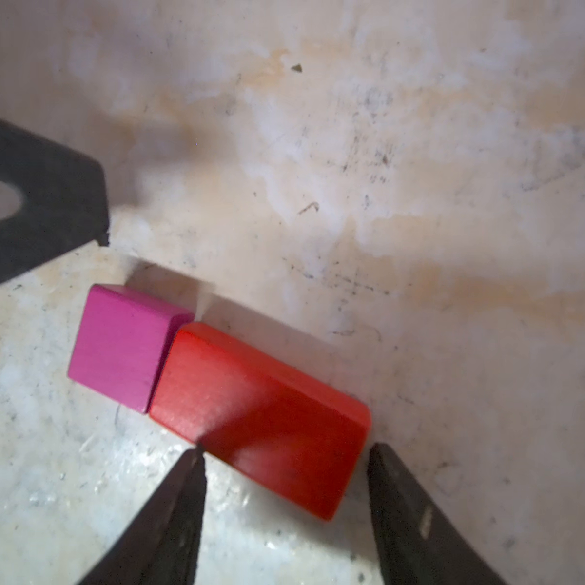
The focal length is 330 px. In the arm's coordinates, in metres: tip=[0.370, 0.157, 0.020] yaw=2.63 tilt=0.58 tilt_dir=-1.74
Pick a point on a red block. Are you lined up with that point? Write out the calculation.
Red block: at (267, 419)
Where the gripper would land: (282, 476)
Offset right in the image ≈ -0.003 m
Offset up in the image ≈ 0.016 m
Image right, in the arm's axes = (cos(yaw), sin(yaw)) = (cos(2.63), sin(2.63)) = (-0.872, 0.490)
Image up, in the arm's axes = (-sin(yaw), cos(yaw)) = (-0.490, -0.872)
Move = offset right × image right + offset up × image up = -0.003 × (-0.872, 0.490) + 0.016 × (-0.490, -0.872) = (-0.005, -0.015) m
Target = tip + move = (0.370, 0.157) + (-0.005, -0.015) = (0.365, 0.142) m
Length of the move = √((-0.005)² + (-0.015)²) = 0.016 m
Lined up (within 0.02 m)? 0.016 < 0.02, so yes
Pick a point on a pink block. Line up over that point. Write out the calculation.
Pink block: at (131, 323)
Where the gripper would land: (282, 476)
Offset right in the image ≈ -0.047 m
Offset up in the image ≈ 0.040 m
Image right, in the arm's axes = (cos(yaw), sin(yaw)) = (cos(2.63), sin(2.63)) = (-0.872, 0.490)
Image up, in the arm's axes = (-sin(yaw), cos(yaw)) = (-0.490, -0.872)
Move = offset right × image right + offset up × image up = -0.047 × (-0.872, 0.490) + 0.040 × (-0.490, -0.872) = (0.021, -0.058) m
Target = tip + move = (0.370, 0.157) + (0.021, -0.058) = (0.391, 0.099) m
Length of the move = √(0.021² + (-0.058)²) = 0.062 m
Lined up before the move (within 0.02 m)? 0.062 ≥ 0.02, so no
